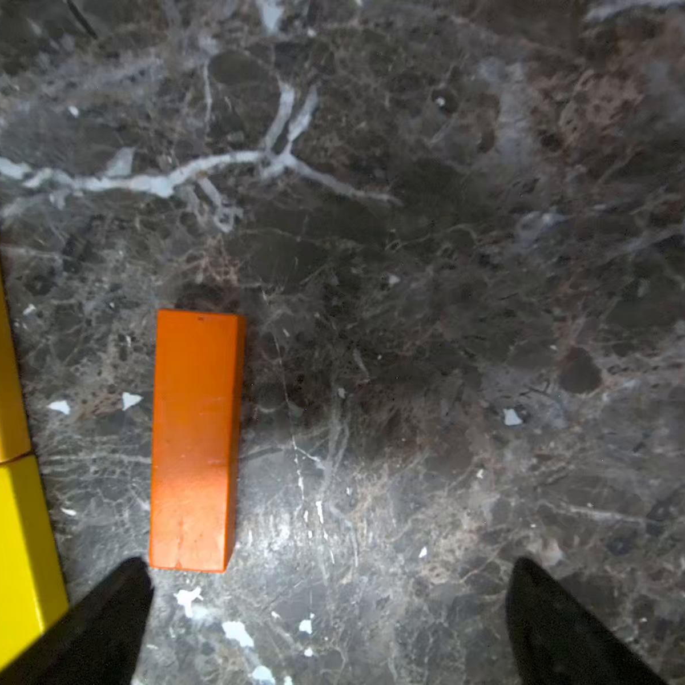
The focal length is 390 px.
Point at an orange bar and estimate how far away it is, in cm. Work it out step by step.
Pixel: (200, 341)
Endpoints: (188, 569), (201, 313)
Apparent size = √((201 − 188)² + (569 − 313)²) = 256 px
Real size ≈ 8.9 cm
Depth = focal length × real size / apparent size = 390 × 8.9 / 256 = 13.6 cm
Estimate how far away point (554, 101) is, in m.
0.140
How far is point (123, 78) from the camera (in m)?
0.141
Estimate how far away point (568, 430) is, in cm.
15.0
